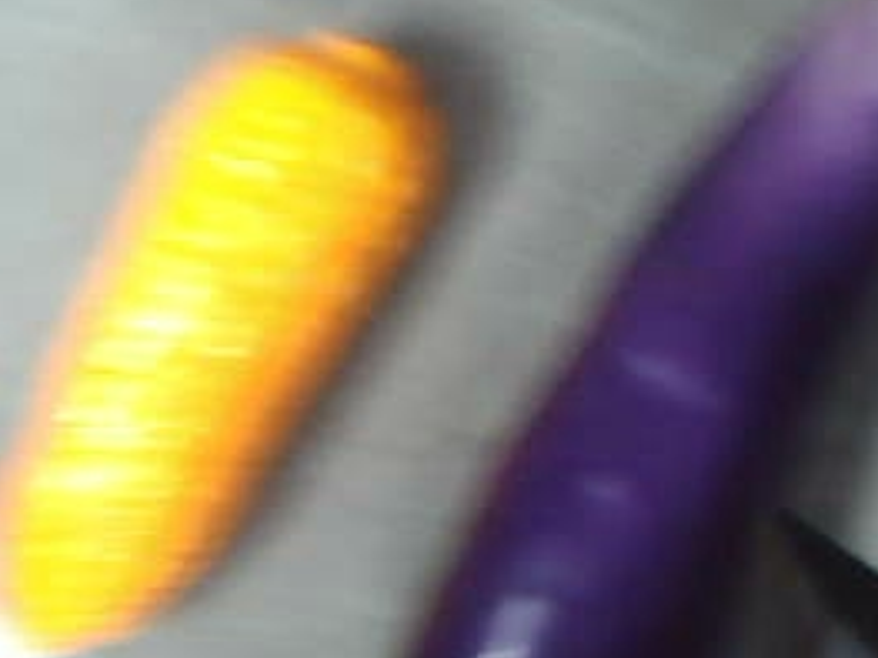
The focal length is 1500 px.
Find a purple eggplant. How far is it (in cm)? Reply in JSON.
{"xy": [572, 622], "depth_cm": 22.6}
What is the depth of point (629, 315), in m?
0.233
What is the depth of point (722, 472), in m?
0.227
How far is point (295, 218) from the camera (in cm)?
27.2
